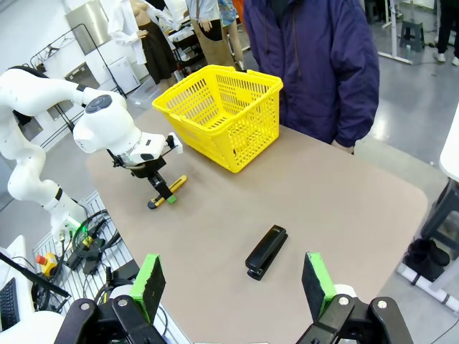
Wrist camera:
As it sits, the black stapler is 4.3 cm tall.
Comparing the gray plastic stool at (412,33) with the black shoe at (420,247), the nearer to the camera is the black shoe.
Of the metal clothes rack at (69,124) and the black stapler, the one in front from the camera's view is the black stapler.
